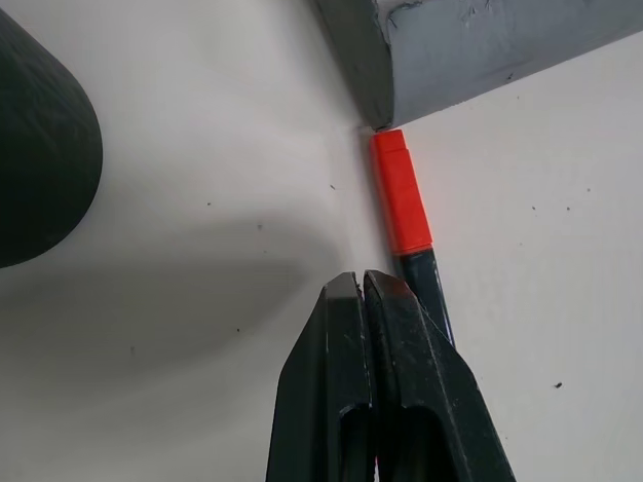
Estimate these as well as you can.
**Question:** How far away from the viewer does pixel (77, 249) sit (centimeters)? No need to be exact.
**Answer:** 11 centimeters

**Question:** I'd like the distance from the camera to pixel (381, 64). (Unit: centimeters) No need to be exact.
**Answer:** 10 centimeters

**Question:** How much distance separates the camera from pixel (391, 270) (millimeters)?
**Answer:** 120 millimeters

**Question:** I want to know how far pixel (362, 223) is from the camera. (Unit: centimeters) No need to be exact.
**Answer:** 12 centimeters

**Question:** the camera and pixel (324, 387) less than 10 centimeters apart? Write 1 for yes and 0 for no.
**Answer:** 1

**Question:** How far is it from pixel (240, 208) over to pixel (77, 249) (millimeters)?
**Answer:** 46 millimeters

